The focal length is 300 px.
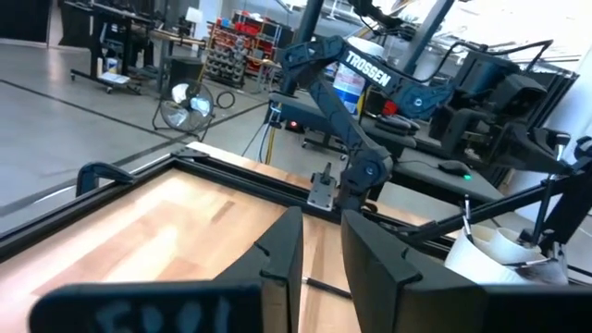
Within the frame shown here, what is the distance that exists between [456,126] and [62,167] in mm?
2298

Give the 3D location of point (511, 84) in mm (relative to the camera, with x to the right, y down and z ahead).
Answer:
(286, -114, 398)

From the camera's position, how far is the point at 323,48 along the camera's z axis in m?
0.56

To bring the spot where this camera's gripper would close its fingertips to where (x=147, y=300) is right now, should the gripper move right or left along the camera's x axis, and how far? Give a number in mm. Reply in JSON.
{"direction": "left", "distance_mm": 28}

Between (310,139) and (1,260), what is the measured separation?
332.5cm

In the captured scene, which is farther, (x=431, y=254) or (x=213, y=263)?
(x=431, y=254)

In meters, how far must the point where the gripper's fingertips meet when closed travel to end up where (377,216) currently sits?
0.53

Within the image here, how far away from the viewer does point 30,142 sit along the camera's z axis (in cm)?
206.0

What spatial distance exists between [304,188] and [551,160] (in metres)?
0.43

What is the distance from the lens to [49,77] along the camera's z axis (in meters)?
3.43

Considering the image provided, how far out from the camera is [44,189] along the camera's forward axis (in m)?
1.67

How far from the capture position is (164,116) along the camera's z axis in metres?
3.04

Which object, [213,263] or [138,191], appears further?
[138,191]

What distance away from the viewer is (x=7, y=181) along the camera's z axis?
5.360ft

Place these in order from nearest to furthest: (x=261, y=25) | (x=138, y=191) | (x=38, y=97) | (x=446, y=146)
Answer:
1. (x=446, y=146)
2. (x=138, y=191)
3. (x=38, y=97)
4. (x=261, y=25)

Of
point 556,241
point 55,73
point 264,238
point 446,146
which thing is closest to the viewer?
point 264,238

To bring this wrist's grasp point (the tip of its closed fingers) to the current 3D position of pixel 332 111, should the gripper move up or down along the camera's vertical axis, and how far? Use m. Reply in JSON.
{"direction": "up", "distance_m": 0.128}

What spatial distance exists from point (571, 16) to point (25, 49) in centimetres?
671.1

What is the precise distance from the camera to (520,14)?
3465mm

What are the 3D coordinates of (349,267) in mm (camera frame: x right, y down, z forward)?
(15, 30, 92)

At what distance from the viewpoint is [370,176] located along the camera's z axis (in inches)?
21.03

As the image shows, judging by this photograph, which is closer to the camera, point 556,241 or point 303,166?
point 556,241

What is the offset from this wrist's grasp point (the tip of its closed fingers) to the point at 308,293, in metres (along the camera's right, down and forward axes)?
(0.003, 0.143, 0.279)

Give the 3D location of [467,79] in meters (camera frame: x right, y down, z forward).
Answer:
(0.261, -0.139, 0.458)

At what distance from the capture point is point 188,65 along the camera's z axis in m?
3.49

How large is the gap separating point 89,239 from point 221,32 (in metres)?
4.79

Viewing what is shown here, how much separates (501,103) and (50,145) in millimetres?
2666
